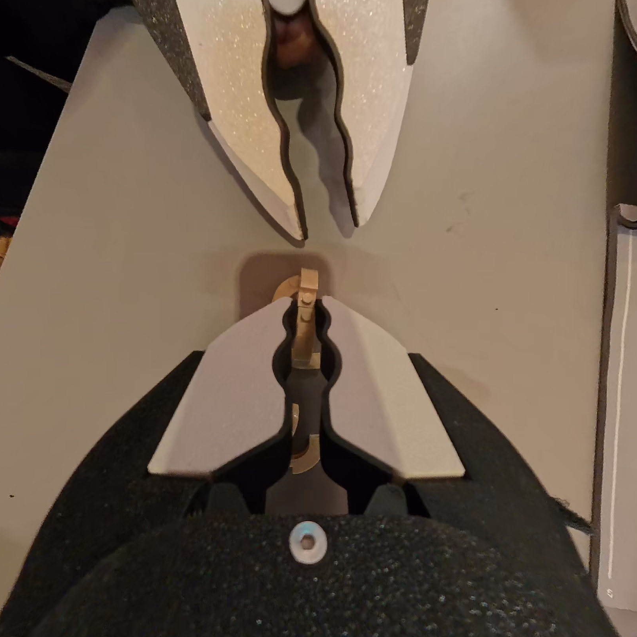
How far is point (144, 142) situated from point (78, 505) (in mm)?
183

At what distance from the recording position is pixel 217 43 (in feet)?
0.339

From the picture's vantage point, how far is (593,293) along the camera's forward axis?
0.173 metres

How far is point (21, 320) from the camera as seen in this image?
0.156 m

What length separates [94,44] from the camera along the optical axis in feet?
0.585

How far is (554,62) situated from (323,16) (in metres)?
0.169

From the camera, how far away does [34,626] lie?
4.2 centimetres

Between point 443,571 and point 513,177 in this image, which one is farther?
point 513,177

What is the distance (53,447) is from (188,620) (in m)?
0.158

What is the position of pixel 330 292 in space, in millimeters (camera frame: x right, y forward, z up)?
(6, 166, 14)

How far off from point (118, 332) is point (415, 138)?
0.190 m

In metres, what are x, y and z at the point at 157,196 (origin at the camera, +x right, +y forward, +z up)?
(-0.087, 0.169, 0.066)

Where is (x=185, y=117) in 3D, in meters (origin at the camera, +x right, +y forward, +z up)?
(-0.075, 0.175, 0.112)

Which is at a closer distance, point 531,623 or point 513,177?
point 531,623

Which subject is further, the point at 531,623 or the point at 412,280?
the point at 412,280

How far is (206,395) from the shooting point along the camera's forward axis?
79mm

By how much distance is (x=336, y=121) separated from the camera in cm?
11.7

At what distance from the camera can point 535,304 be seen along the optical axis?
171mm

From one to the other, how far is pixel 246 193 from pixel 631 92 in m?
0.225

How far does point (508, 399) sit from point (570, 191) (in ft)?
0.390

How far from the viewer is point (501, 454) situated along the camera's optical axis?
6.9 centimetres
